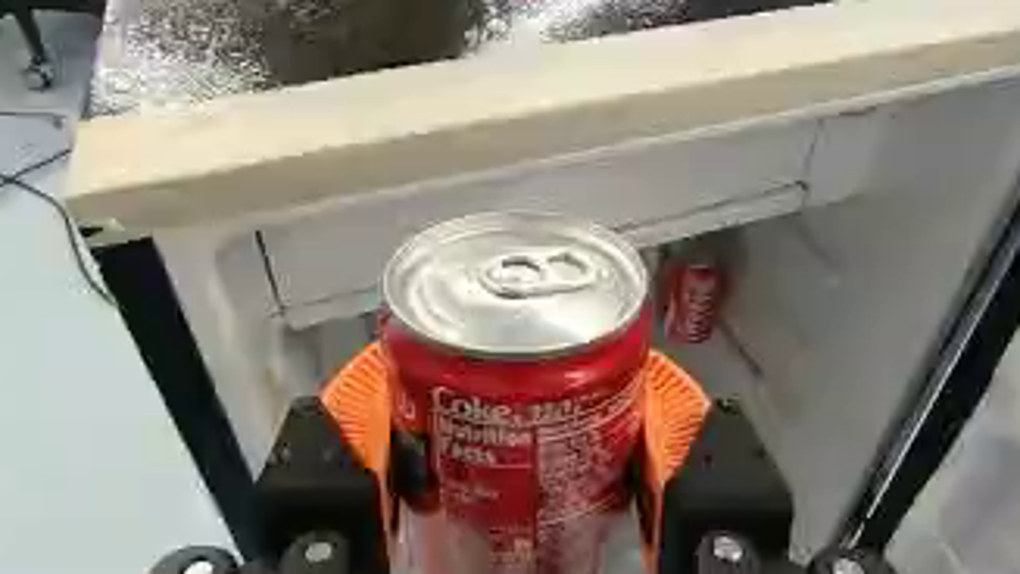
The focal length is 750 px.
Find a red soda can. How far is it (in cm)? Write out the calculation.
Pixel: (513, 488)
Opposite edges: (419, 449), (631, 449)
Size in pixels = 631 - 419 = 212 px
Real size ≈ 4.4 cm
Depth = focal length × real size / size in pixels = 750 × 4.4 / 212 = 15.6 cm
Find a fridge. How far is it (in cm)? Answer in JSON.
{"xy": [587, 110], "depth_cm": 27.7}
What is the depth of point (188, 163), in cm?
24.5
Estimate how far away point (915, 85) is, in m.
0.326
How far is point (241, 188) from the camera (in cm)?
25.0
